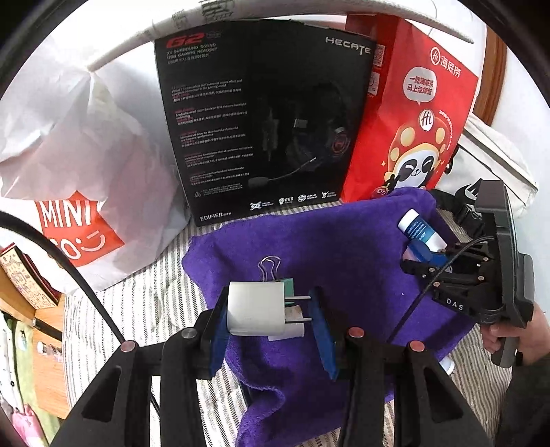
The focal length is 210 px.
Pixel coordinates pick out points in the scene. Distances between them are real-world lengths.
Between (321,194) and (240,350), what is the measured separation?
0.221 m

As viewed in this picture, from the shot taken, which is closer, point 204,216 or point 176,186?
point 176,186

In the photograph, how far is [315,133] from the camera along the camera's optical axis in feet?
0.672

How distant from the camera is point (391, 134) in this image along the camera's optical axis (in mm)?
205

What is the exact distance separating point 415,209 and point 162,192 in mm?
345

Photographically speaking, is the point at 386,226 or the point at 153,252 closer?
the point at 153,252

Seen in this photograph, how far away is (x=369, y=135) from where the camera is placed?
0.207 m

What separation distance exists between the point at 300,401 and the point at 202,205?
0.759 ft

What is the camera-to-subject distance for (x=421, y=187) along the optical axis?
11.90 inches

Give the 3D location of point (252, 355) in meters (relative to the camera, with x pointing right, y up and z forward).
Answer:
(-0.015, -0.097, 0.155)

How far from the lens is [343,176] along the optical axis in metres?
0.267

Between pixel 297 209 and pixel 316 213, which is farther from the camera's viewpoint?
pixel 297 209

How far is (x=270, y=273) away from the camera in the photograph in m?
0.223

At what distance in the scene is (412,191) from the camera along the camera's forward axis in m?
0.266

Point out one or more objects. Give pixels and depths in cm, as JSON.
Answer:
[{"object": "white plug", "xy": [256, 313], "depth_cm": 9.8}]

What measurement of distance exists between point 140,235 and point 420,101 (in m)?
0.356

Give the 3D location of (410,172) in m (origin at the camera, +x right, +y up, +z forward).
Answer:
(0.213, 0.099, 0.258)

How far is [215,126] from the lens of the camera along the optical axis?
0.556ft
